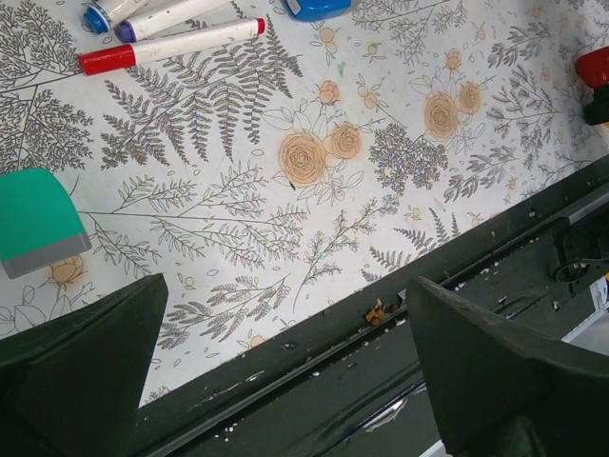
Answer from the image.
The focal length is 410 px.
**Range to the spot at (306, 93)? Don't use digits.**
Thirty-one centimetres.

**Camera-to-spot at (585, 367) range? Don't use digits.**
Seven centimetres.

**I wonder if the spot at (87, 88) is further away from the camera than the spot at (599, 348).**
Nope.

**how far between the spot at (585, 367) and the spot at (87, 88)
Don't use digits.**
Twenty-seven centimetres.

**Relative to the camera, is the spot at (69, 384) farther off than the spot at (177, 414)?**
Nope.

**What's the camera's distance to the spot at (222, 252)? Don't use digits.**
Twenty-eight centimetres.

**Compute the norm of the vector from the spot at (177, 414) to the spot at (69, 384). Don't use digits.**
Twenty-two centimetres.

**The spot at (599, 348) from the spot at (222, 252), distance? Don't use digits.**
Forty-seven centimetres.

